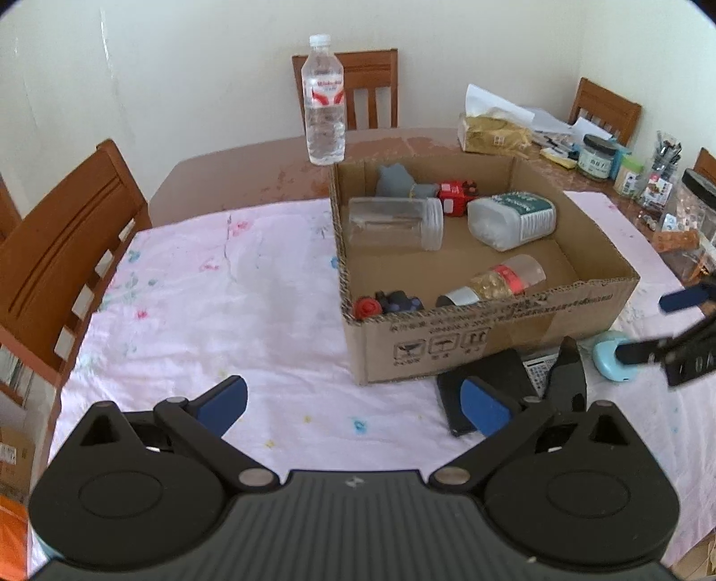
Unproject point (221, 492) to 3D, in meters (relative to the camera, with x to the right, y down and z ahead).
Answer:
(-0.025, 0.036, 0.052)

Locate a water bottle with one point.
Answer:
(323, 103)

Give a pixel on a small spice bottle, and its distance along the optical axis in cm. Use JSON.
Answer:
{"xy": [497, 282], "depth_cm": 23.5}

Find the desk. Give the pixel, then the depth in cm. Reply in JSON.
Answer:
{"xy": [251, 166], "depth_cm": 54.1}

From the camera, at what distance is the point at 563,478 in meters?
0.051

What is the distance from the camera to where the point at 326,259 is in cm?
34.7

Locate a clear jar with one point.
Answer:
(394,221)

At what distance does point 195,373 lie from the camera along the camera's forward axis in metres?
0.253

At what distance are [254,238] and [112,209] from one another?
31.1cm

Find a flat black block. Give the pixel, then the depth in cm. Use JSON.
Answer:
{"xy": [492, 371], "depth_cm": 22.5}

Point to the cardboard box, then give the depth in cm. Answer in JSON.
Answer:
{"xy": [448, 340], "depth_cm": 21.4}

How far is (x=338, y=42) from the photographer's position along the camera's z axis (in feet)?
3.134

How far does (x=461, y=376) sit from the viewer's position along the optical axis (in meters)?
0.233

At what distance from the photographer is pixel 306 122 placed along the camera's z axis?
47.8 cm

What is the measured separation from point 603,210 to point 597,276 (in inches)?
9.98

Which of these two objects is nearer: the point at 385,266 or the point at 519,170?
the point at 385,266

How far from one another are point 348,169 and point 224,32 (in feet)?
3.462

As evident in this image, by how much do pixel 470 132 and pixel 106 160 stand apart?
25.18 inches

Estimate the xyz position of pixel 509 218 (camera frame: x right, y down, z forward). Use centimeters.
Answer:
(14.9, -7.9, 28.9)

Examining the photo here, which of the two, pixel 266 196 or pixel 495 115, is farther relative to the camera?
pixel 495 115

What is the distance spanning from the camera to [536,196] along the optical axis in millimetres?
318

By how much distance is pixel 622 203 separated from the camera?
1.434 ft

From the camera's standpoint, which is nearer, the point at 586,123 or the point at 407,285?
the point at 407,285
